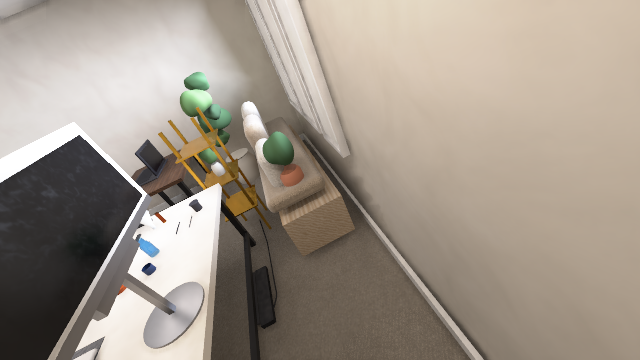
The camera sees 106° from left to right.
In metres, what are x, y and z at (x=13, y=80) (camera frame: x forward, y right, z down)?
(2.671, -3.377, -1.096)

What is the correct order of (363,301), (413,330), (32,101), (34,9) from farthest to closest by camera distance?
(32,101) > (34,9) > (363,301) > (413,330)

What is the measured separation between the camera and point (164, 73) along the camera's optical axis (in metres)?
3.051

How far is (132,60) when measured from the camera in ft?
9.507

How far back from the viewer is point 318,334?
61.83 inches

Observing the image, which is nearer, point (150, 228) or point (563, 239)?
point (563, 239)

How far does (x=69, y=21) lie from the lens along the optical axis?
2.589 m

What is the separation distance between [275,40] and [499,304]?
90.46 inches

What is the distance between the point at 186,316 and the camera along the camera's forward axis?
1.101 metres

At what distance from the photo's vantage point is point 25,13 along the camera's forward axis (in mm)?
2469

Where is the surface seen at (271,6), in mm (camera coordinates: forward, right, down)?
(1608, -322, -1151)

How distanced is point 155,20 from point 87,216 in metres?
2.910

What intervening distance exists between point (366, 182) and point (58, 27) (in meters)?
3.631

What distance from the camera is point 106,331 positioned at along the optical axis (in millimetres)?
1225

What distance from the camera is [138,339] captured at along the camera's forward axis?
1116 millimetres

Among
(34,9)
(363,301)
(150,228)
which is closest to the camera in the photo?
(363,301)

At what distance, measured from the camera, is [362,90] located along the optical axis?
1.012m

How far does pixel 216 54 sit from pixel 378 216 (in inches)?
113.86

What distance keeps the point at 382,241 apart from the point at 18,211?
6.154 ft

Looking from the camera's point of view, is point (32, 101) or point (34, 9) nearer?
point (34, 9)

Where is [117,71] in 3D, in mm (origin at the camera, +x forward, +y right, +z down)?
(2904, -2425, -1300)

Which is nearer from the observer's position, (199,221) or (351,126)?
(351,126)

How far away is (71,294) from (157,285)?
0.685 meters
